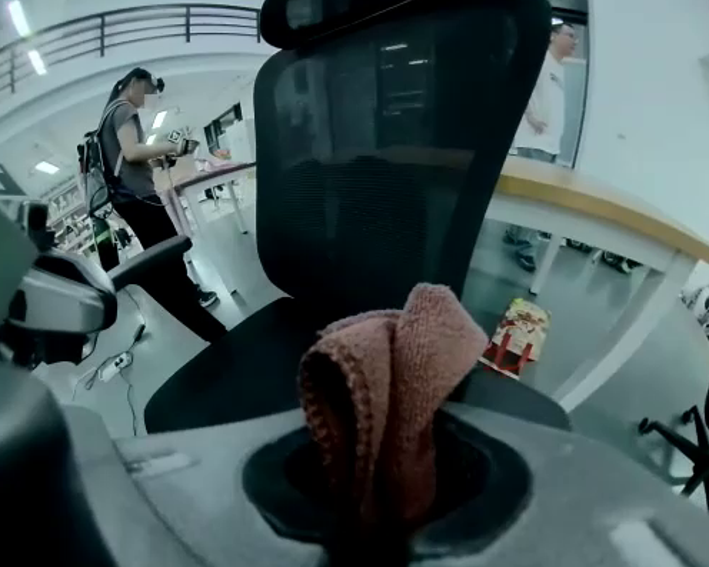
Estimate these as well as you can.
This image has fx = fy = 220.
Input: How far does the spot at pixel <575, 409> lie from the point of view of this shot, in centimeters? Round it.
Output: 50
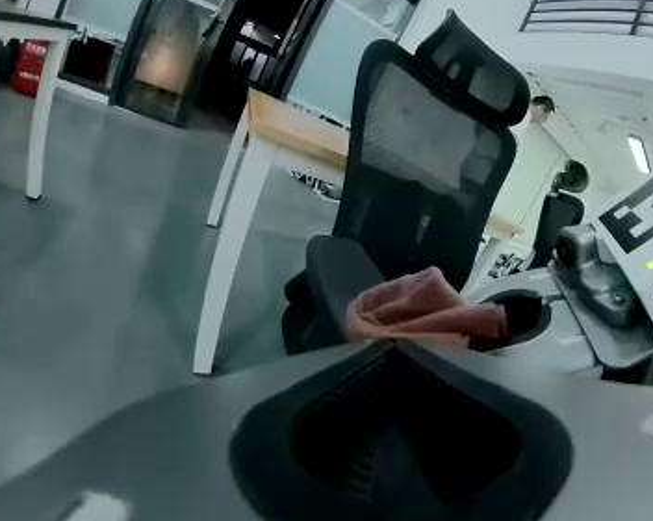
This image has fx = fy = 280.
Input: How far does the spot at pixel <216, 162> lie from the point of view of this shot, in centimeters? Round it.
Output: 226
